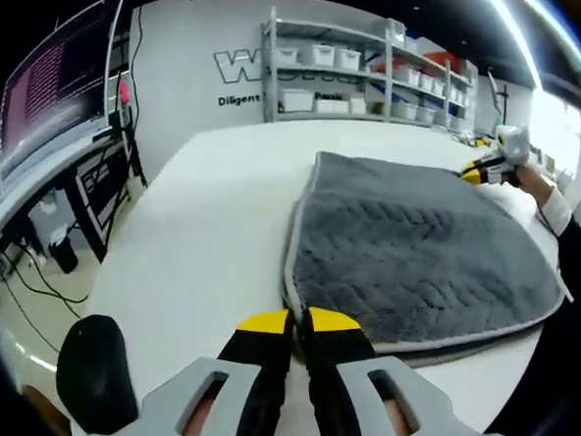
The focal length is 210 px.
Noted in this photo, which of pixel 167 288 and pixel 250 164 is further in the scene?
pixel 250 164

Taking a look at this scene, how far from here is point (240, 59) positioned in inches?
78.33

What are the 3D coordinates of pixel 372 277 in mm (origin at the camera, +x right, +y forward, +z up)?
(58, 136, -42)

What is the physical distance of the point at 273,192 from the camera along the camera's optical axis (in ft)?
0.93

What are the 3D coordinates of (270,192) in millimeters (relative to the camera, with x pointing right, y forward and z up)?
(-27, 282, 34)

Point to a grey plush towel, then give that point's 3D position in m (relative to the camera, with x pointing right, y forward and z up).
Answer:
(418, 252), at (0.109, 0.152, -0.030)

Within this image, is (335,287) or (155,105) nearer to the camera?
(335,287)

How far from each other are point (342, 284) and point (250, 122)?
272.0cm

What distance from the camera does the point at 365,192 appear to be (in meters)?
0.22

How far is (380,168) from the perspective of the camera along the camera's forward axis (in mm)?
296

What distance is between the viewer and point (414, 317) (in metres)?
0.10

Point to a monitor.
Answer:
[60, 76]

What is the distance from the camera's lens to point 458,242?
0.516 ft

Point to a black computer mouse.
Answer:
[96, 370]

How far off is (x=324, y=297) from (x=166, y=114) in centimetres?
273.6

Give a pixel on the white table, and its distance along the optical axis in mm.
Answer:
(207, 218), 232 mm

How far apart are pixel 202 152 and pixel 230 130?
406mm

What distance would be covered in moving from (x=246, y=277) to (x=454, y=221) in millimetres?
216

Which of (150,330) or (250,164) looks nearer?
(150,330)

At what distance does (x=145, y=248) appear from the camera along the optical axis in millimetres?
185

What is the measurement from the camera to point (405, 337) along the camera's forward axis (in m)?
0.10
